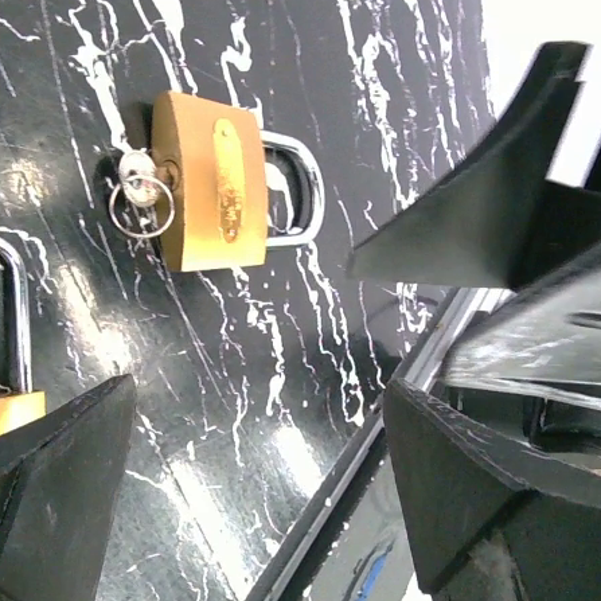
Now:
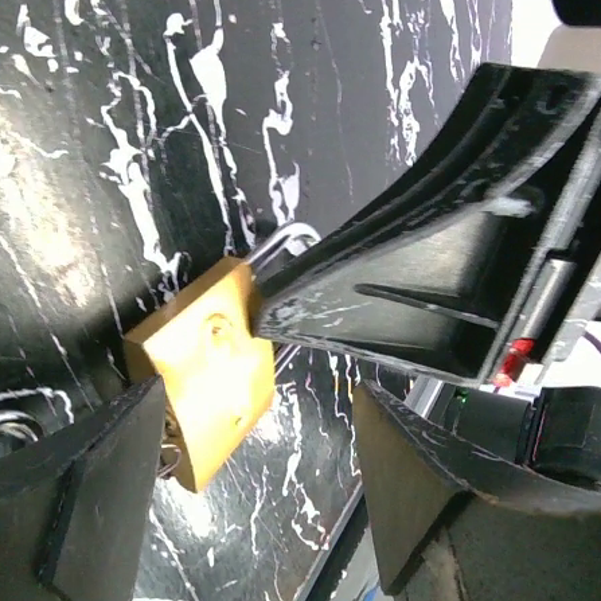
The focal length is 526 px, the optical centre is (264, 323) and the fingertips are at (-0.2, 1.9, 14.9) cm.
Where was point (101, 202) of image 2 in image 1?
[70, 87]
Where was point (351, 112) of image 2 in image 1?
[312, 66]
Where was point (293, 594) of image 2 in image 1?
[287, 527]
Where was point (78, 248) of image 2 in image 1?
[50, 119]
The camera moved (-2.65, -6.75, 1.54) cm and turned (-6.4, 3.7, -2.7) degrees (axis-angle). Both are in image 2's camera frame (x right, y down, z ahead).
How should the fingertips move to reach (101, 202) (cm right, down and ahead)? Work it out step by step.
Match in image 1: (70, 87)
Lens distortion: small
Without the rotation = (70, 87) rotated by (6.4, -3.7, 2.7) degrees = (31, -6)
Disparity in y = -6 - 202 = -208 px
Pixels from centre = -6 - 323 = -329 px
Depth = (focal length × move down - pixels from centre × move ahead) / disparity = (526 × (-6.75) - (-329) × 1.54) / (-208) = (-3550.5 - (-506.66)) / (-208) = -3043.84 / (-208) = 14.6 cm
Right of the camera = (x - centre x) × depth / focal length = (101 - 264) × 14.6 / 526 = -4.5 cm
Down from the camera = (y - centre y) × depth / focal length = (202 - 323) × 14.6 / 526 = -3.4 cm
Offset = (right, down, depth) - fingertips = (-4.5, -3.4, 14.6) - (-0.2, 1.9, 14.9) = (-4.3, -5.3, -0.3) cm
If I closed now, would that point be between the fingertips? no
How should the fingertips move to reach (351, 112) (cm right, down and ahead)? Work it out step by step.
Match in image 1: (312, 66)
Lens distortion: small
Without the rotation = (312, 66) rotated by (6.4, -3.7, 2.7) degrees = (294, -8)
Disparity in y = -8 - 112 = -120 px
Pixels from centre = -8 - 323 = -331 px
Depth = (focal length × move down - pixels from centre × move ahead) / disparity = (526 × (-6.75) - (-331) × 1.54) / (-120) = (-3550.5 - (-509.74)) / (-120) = -3040.76 / (-120) = 25.3 cm
Right of the camera = (x - centre x) × depth / focal length = (351 - 264) × 25.3 / 526 = 4.2 cm
Down from the camera = (y - centre y) × depth / focal length = (112 - 323) × 25.3 / 526 = -10.1 cm
Offset = (right, down, depth) - fingertips = (4.2, -10.1, 25.3) - (-0.2, 1.9, 14.9) = (4.4, -12.0, 10.4) cm
If I closed now, would that point be between the fingertips? no
